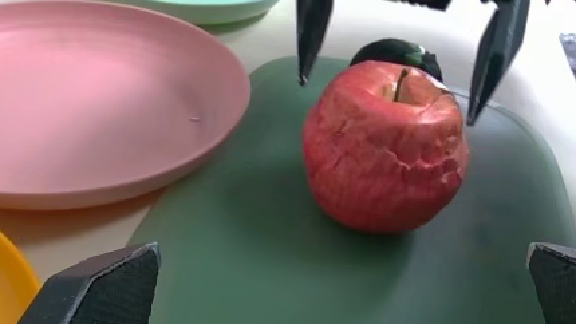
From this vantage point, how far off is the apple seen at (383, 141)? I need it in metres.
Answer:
0.210 m
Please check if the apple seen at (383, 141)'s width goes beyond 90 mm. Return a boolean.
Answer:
false
